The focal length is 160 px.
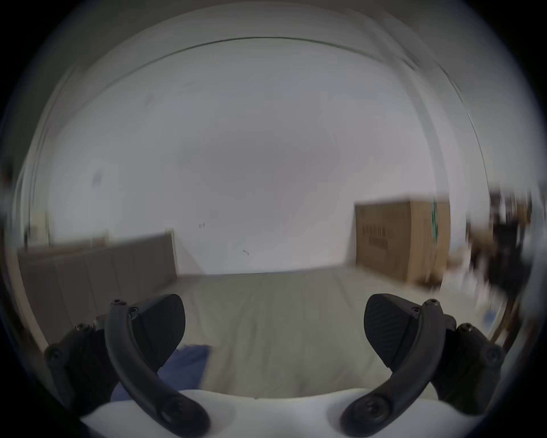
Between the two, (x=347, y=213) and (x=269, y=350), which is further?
(x=347, y=213)

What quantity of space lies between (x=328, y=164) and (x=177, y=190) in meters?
1.244

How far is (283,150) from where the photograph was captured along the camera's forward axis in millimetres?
1202

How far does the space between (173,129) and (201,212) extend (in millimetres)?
821

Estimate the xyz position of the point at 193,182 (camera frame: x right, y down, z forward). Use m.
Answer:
(-0.627, -0.292, 1.157)

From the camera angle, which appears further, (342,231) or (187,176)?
(342,231)

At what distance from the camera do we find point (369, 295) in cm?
72.9

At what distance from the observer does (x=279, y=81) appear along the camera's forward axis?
1163mm

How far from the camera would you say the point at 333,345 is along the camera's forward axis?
0.413 meters

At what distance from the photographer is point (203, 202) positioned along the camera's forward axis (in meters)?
1.172

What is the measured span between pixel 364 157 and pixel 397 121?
80.6 centimetres

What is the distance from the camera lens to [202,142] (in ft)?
3.755

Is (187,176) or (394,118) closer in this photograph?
(187,176)

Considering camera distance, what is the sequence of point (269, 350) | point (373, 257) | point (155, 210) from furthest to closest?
point (155, 210) → point (373, 257) → point (269, 350)

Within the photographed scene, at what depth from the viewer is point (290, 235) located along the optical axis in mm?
1237

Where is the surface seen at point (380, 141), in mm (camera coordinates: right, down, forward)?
(1056, -773, 1265)

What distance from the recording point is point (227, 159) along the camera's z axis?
117.1 cm

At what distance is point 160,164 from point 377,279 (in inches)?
74.67

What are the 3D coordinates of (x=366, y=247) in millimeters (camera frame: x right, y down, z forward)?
(702, 208, 1085)

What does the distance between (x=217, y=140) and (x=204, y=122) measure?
23.9 cm

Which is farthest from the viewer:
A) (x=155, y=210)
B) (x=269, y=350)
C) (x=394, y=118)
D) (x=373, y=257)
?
(x=394, y=118)

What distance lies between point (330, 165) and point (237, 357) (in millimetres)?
1357

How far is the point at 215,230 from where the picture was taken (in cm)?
118.9
